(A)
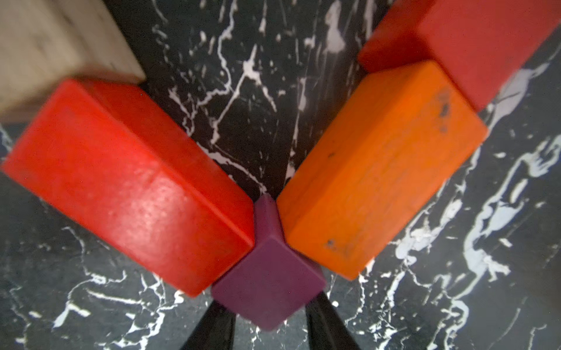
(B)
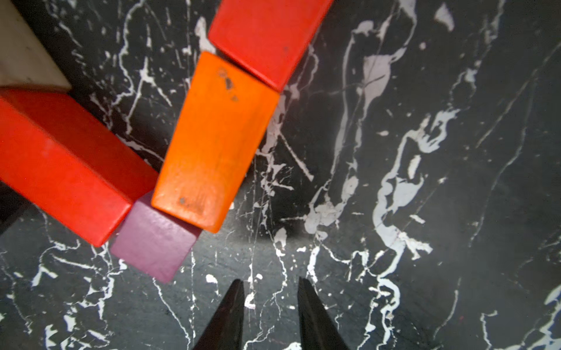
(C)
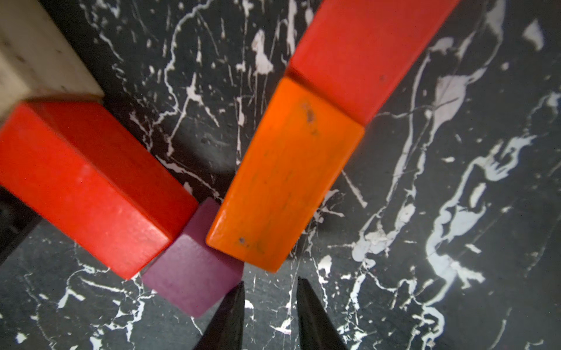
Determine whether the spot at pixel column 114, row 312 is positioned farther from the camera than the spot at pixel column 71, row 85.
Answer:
Yes.
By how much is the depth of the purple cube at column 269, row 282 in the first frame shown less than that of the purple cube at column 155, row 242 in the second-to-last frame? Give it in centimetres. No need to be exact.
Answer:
2 cm.
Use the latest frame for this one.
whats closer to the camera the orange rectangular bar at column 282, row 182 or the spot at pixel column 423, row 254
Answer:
The orange rectangular bar at column 282, row 182.
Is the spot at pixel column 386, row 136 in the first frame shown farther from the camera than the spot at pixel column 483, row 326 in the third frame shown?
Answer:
No.
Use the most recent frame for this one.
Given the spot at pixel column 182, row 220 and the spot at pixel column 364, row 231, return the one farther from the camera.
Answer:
The spot at pixel column 364, row 231.
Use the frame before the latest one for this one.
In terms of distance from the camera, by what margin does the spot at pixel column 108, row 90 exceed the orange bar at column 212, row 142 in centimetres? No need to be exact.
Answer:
2 cm.
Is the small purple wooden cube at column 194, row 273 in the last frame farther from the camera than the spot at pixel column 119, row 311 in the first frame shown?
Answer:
No.
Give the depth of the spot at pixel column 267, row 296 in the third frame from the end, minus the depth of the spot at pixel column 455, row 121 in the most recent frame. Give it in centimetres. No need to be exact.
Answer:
-2 cm.
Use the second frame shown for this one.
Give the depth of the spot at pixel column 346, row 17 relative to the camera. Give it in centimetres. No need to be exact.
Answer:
9 cm.
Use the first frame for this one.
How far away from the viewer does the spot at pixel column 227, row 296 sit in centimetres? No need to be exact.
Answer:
6 cm.
